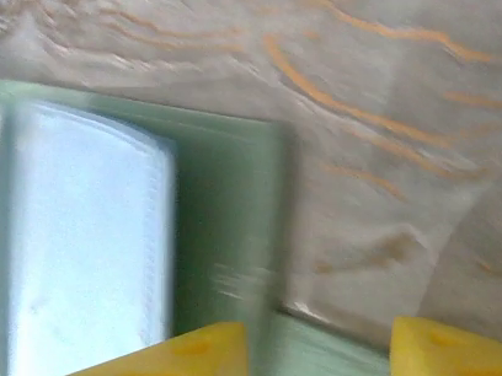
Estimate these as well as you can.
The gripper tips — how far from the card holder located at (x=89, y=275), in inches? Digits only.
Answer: 2.7
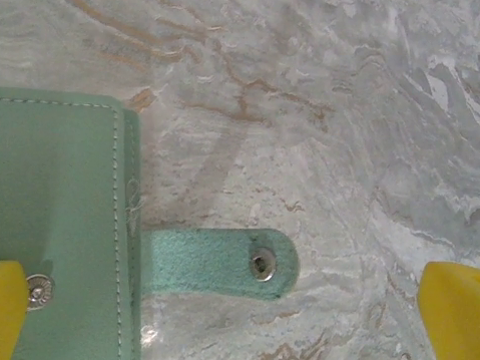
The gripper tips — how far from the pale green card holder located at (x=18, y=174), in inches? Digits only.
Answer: 2.2
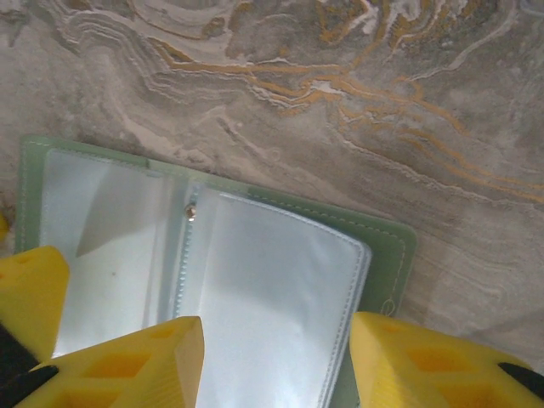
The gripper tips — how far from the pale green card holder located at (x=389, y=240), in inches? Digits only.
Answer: 1.8
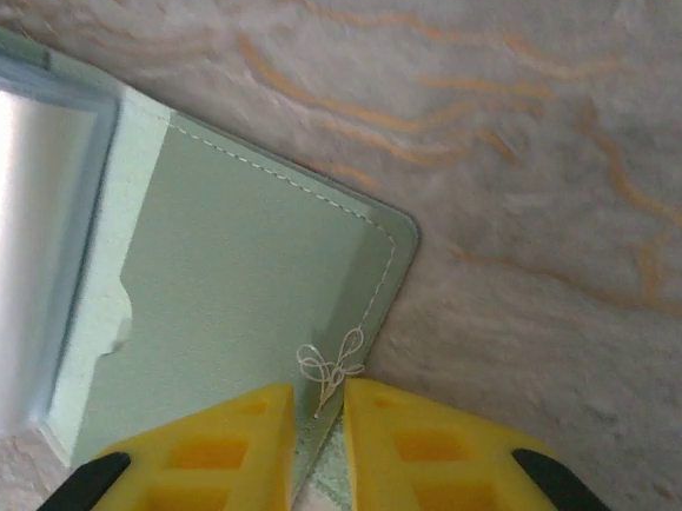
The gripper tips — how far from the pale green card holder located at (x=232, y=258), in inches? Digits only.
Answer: 1.4
